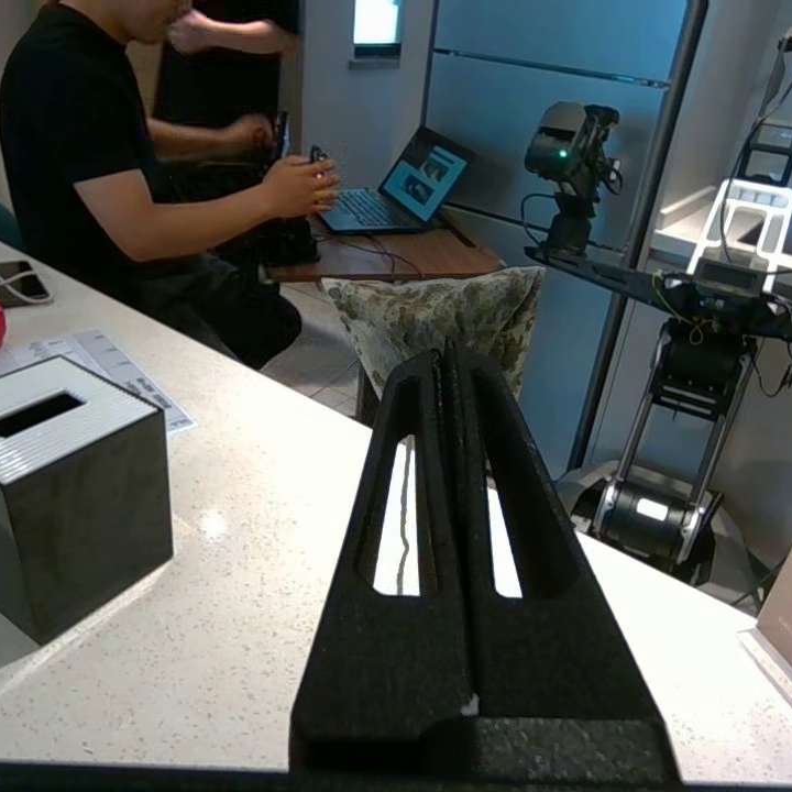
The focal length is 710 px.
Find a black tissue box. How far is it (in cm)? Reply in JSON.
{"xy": [37, 447], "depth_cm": 48.4}
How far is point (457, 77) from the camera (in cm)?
180.4
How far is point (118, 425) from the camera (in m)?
0.521
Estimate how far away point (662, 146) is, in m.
1.590
